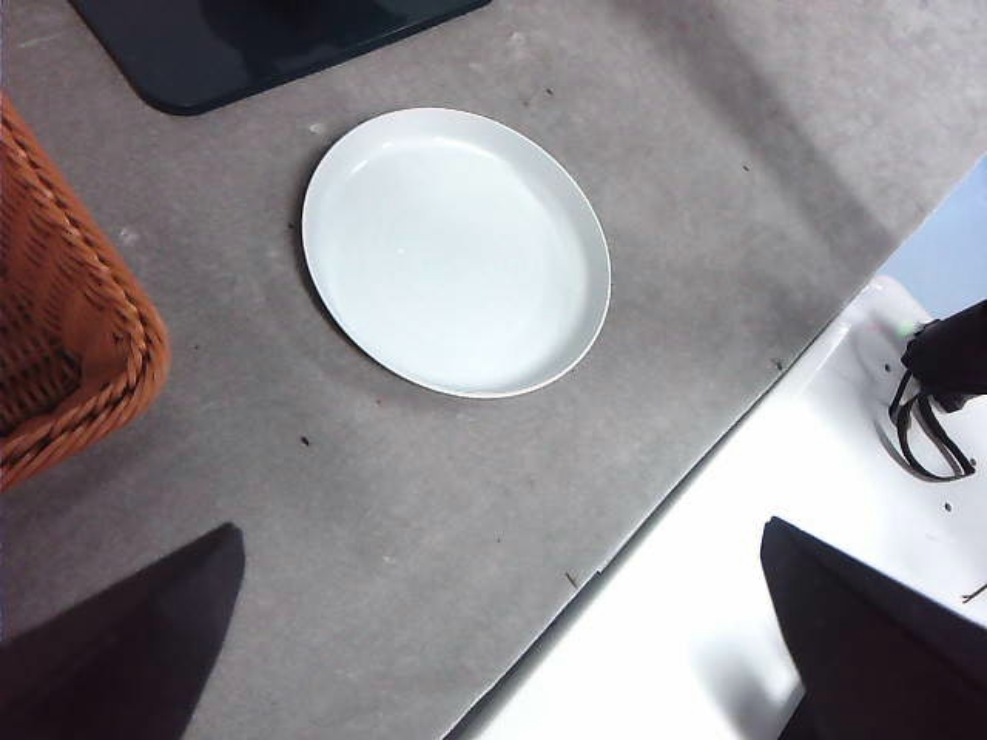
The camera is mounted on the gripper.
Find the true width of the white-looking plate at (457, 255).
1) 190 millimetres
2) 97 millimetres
1) 190 millimetres
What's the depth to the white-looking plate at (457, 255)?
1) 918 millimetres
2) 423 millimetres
2) 423 millimetres
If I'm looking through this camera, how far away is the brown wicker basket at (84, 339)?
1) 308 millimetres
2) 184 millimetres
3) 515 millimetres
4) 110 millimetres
1) 308 millimetres
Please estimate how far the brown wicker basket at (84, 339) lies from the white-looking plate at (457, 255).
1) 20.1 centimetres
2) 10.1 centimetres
1) 20.1 centimetres
